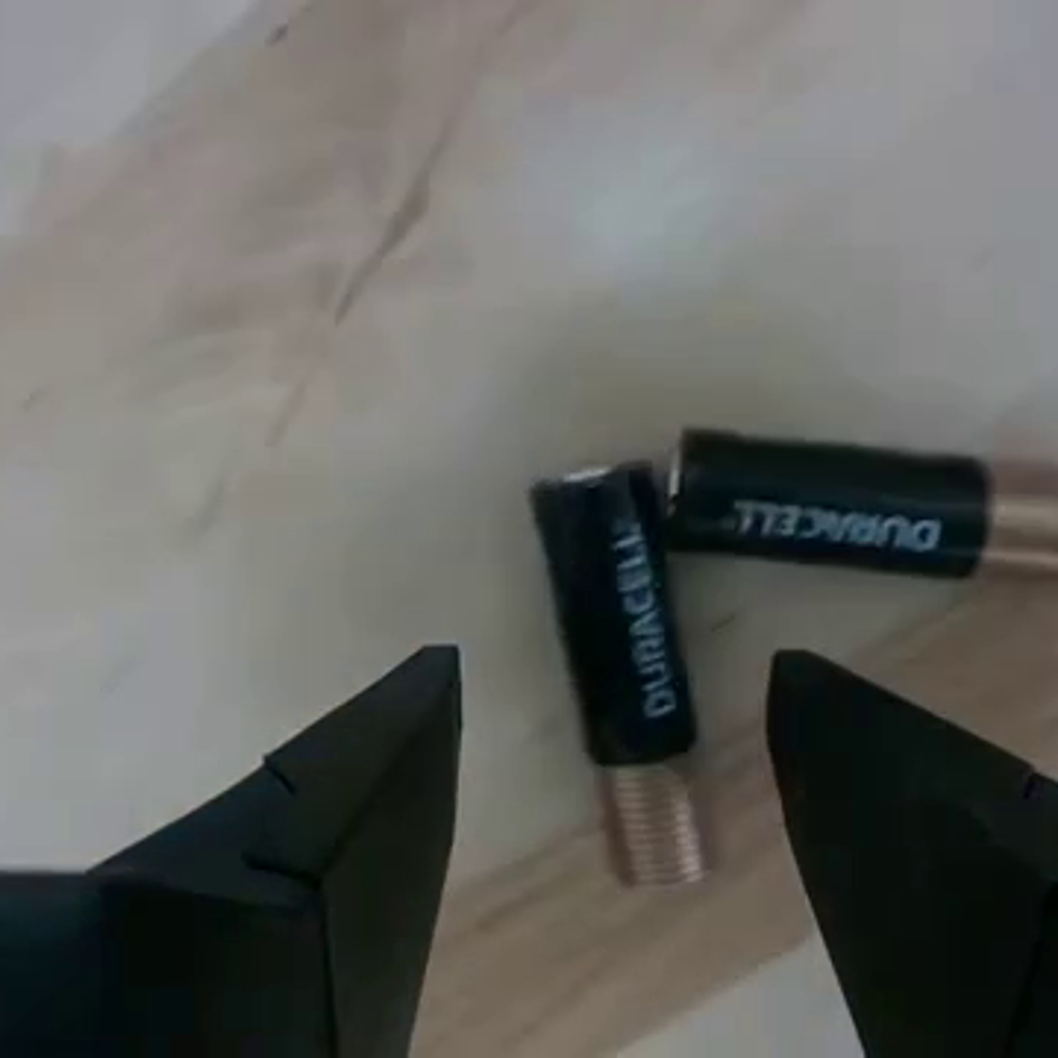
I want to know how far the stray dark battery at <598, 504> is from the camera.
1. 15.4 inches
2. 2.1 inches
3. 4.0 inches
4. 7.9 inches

3

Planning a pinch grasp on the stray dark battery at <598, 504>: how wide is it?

0.5 inches

